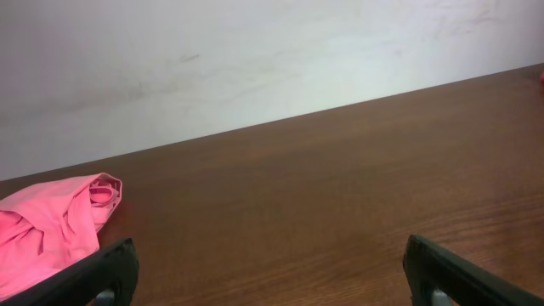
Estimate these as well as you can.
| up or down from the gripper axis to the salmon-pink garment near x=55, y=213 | down |
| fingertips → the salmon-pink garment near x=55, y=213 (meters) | 0.39 |
